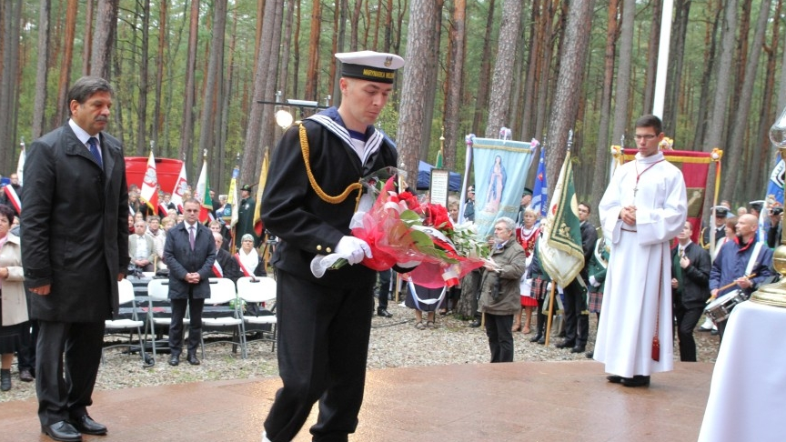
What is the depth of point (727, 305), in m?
7.17
